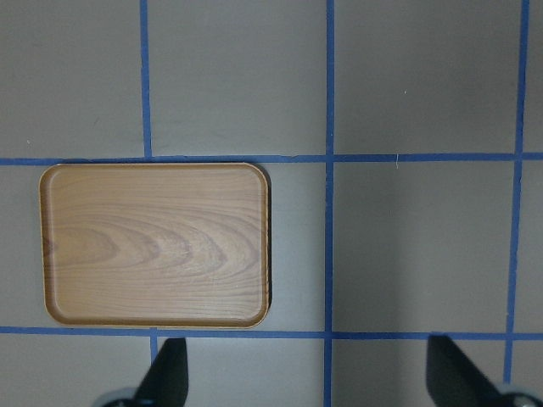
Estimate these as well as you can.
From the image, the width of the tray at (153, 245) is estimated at 31.2 cm.
